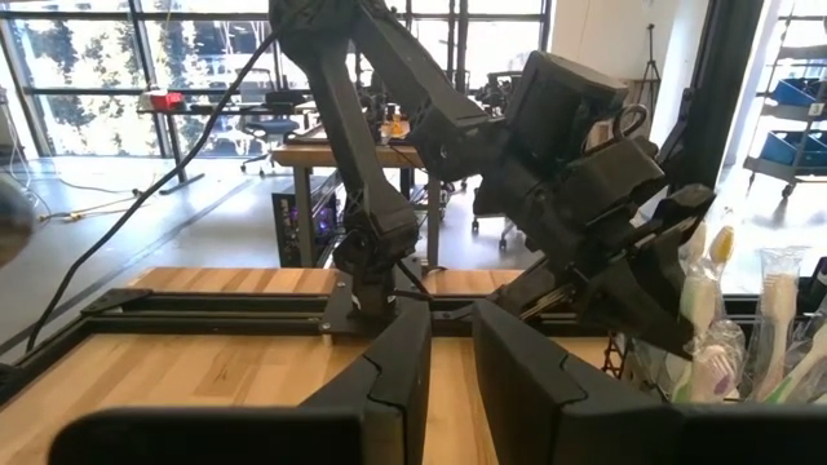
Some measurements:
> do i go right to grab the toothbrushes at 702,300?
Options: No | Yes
Yes
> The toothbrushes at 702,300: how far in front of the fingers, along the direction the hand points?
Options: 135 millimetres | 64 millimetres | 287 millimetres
135 millimetres
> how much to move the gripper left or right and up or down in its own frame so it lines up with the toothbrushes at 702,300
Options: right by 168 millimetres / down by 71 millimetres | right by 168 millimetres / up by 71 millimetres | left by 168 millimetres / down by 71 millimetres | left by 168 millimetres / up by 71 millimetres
right by 168 millimetres / down by 71 millimetres
